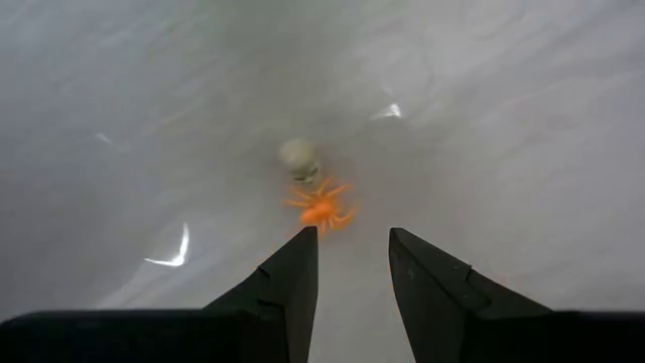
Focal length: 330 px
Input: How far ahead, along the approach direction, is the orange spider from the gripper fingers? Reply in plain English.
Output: About 0.035 meters along the axis.
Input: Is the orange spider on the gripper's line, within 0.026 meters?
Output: yep
